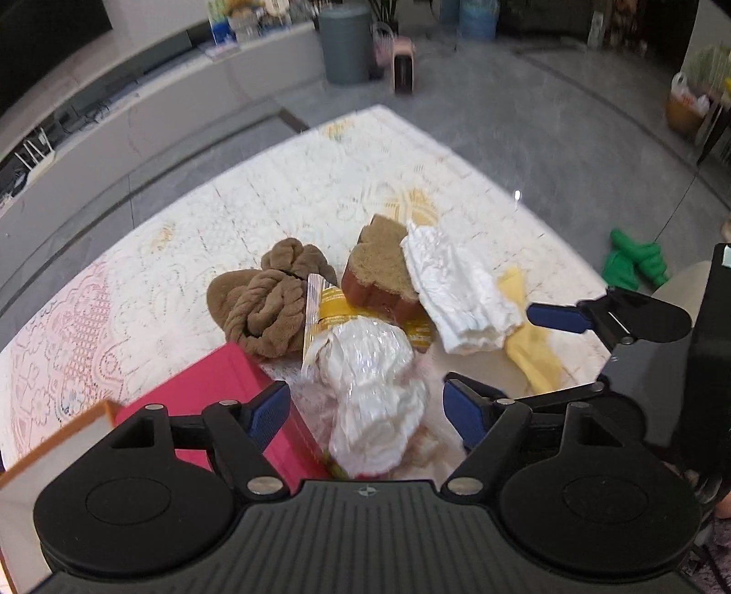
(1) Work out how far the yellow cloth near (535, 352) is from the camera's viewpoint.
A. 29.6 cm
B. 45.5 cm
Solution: A
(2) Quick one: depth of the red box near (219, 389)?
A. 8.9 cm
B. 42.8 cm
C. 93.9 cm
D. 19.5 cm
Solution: D
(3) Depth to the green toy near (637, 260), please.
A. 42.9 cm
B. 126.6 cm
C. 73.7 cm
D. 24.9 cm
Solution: C
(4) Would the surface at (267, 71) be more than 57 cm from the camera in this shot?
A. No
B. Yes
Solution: B
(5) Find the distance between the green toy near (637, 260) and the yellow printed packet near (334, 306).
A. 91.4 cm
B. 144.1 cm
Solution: A
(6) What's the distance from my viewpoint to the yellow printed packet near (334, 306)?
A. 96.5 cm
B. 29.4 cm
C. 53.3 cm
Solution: B
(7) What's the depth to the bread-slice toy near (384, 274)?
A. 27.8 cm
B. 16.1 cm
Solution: A
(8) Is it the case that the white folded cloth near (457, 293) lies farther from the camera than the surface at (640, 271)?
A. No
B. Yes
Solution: A
